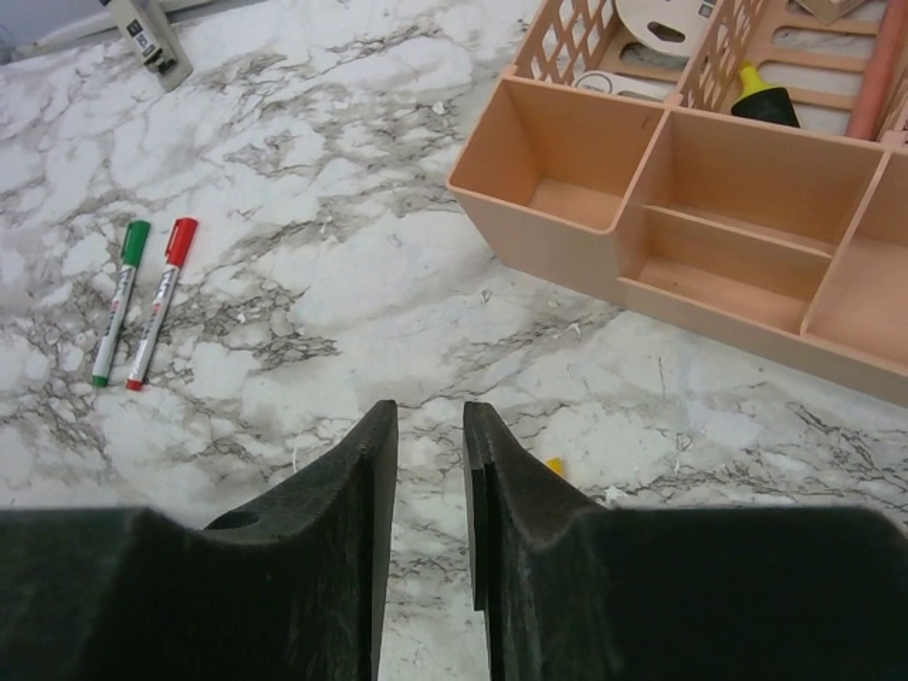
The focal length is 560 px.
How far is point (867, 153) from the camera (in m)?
0.200
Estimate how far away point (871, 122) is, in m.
0.273
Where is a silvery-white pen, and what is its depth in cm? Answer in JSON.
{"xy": [185, 227], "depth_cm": 43.8}
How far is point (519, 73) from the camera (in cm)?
27.1
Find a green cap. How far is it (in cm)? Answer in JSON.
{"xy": [136, 233], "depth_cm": 45.8}
